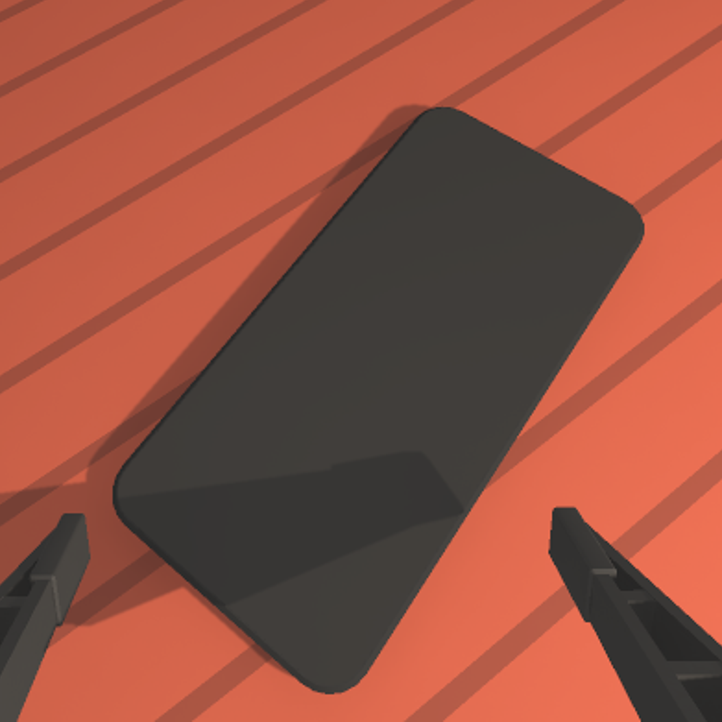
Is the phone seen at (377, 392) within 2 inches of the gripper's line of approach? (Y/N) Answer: Y
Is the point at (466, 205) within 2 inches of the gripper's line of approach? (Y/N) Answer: N
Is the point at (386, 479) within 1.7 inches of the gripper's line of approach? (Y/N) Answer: Y
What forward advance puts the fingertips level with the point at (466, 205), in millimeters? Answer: 77 millimeters more.
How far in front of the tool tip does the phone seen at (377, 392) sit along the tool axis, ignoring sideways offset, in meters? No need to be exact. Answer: 0.04 meters forward.
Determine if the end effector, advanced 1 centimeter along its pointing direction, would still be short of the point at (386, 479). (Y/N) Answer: Y
